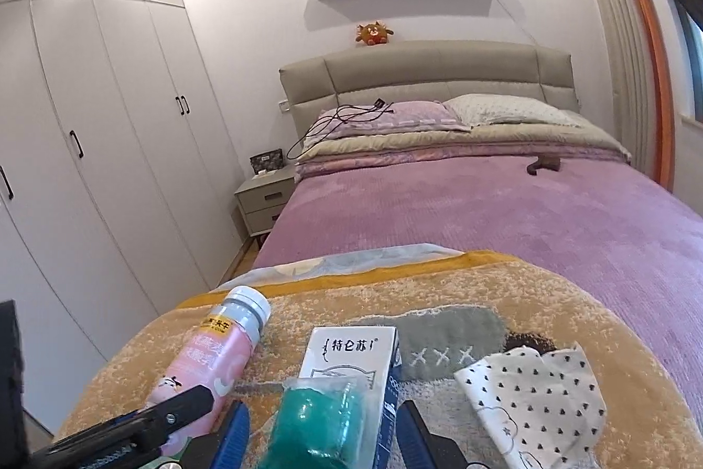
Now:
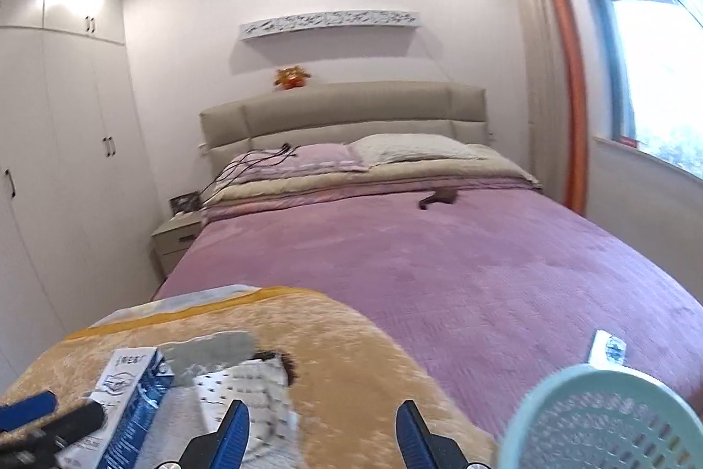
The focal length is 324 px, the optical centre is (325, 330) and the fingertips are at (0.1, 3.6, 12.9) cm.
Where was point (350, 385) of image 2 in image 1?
[622, 381]
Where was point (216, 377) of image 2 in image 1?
[481, 370]
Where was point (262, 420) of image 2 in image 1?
[569, 429]
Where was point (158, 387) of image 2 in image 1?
[393, 383]
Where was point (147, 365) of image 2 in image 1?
[390, 354]
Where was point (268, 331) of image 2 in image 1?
[512, 308]
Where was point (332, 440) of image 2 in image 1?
[623, 446]
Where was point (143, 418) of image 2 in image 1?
[386, 431]
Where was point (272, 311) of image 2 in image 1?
[505, 282]
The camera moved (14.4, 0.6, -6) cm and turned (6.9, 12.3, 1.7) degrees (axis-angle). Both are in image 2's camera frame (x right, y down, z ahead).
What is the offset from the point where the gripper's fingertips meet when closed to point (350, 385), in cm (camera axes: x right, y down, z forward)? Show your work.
Match in image 1: (622, 381)
Lens distortion: too large to triangulate
Depth ≈ 23.7 cm
Right of the camera = (x - centre x) × depth / focal length = (350 - 325) × 23.7 / 324 = 1.8 cm
Down from the camera = (y - centre y) × depth / focal length = (385 - 330) × 23.7 / 324 = 4.0 cm
Offset = (right, down, depth) - fingertips = (1.8, 4.0, 23.7) - (0.1, 3.6, 12.9) = (1.7, 0.4, 10.8) cm
Between the fingers? no
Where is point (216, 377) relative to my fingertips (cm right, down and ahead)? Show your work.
Match in image 1: (481, 370)
Lens distortion: too large to triangulate
Depth ≈ 25.1 cm
Right of the camera ≈ -8.9 cm
Down from the camera ≈ 3.8 cm
Offset = (right, down, depth) - fingertips = (-8.9, 3.8, 25.1) - (0.1, 3.6, 12.9) = (-9.0, 0.2, 12.2) cm
Between the fingers? no
